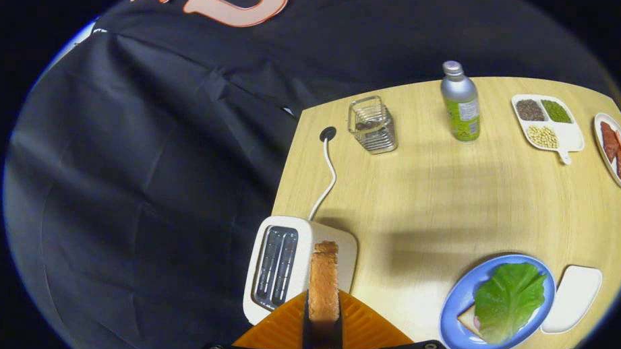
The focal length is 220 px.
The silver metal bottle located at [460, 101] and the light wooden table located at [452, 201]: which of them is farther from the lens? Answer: light wooden table
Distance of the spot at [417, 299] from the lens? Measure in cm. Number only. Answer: 29.9
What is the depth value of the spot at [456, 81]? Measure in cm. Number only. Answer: 25.9
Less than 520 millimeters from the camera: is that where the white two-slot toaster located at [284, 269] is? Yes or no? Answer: yes
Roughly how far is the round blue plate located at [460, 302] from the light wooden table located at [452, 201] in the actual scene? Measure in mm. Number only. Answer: 213
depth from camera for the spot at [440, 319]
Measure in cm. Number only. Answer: 23.1
